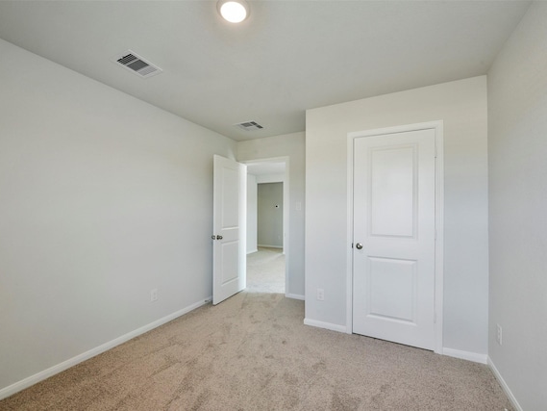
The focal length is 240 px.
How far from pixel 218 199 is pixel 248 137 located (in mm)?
1199

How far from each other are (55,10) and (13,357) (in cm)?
232

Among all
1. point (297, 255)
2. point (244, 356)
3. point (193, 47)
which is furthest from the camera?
point (297, 255)

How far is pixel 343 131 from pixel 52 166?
8.73 ft

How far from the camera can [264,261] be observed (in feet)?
20.4

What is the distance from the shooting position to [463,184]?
2.11m

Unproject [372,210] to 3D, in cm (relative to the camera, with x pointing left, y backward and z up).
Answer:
(-101, -246, -5)

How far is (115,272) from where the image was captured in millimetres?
2300

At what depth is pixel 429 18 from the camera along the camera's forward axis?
4.84 ft

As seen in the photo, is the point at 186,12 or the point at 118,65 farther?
the point at 118,65

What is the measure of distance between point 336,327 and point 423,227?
1.37m

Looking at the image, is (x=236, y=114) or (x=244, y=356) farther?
(x=236, y=114)

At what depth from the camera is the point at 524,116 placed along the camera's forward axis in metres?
1.49

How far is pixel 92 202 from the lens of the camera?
212 centimetres

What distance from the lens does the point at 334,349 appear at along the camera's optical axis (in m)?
2.23

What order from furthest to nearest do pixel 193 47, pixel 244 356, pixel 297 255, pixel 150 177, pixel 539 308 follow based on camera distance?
pixel 297 255
pixel 150 177
pixel 244 356
pixel 193 47
pixel 539 308

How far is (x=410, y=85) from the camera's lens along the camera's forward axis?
2252 mm

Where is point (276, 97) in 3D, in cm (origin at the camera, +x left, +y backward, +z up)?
(-3, -250, 113)

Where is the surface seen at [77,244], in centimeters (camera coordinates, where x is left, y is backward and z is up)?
(167, -201, -33)

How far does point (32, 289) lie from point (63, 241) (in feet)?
1.26

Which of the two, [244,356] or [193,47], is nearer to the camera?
[193,47]

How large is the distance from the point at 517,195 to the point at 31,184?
11.1 ft

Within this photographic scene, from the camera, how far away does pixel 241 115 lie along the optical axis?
2981 mm
